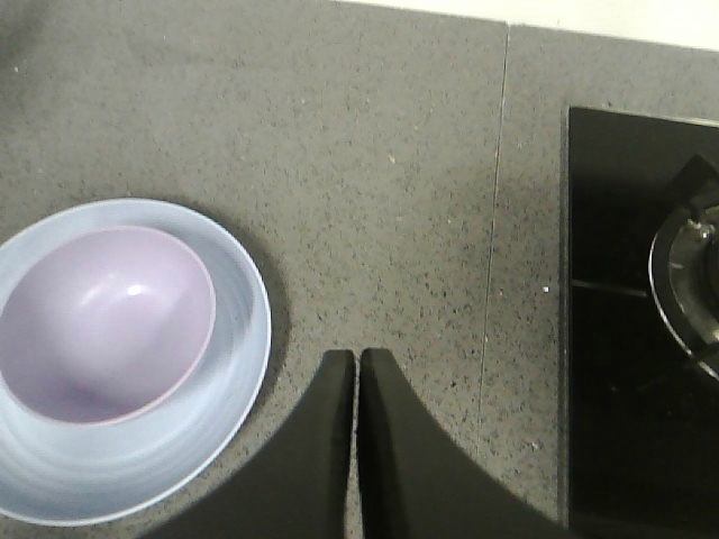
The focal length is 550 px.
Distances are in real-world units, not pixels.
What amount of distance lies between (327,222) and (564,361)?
0.21 metres

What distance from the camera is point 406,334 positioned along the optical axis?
40.7cm

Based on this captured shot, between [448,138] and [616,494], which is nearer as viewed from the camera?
[616,494]

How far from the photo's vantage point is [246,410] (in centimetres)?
35.7

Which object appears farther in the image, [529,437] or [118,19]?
[118,19]

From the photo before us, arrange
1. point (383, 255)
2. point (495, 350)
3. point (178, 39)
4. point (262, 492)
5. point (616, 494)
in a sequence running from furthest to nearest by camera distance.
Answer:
1. point (178, 39)
2. point (383, 255)
3. point (495, 350)
4. point (616, 494)
5. point (262, 492)

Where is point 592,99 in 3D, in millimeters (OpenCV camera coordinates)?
(215, -144, 529)

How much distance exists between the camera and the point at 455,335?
1.340 ft

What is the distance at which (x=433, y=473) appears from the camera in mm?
73

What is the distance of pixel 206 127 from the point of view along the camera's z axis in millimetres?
497

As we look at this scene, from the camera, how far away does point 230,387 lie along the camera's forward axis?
370mm

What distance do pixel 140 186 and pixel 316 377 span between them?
40.9cm

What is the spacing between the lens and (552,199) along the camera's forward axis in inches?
18.56

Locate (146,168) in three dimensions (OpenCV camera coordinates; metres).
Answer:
(-0.183, -0.070, 0.472)

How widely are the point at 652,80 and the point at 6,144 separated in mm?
592

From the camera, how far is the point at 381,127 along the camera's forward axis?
0.51 m

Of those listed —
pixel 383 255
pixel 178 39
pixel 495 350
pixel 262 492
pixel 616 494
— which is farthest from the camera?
pixel 178 39

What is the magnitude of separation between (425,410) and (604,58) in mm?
562

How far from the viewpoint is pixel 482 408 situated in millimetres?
383

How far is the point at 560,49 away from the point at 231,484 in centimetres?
58.5

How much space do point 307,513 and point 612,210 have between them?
1.497 feet

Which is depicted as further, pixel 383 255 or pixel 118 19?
pixel 118 19

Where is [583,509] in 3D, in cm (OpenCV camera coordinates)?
(13.6, 16.0, 35.0)
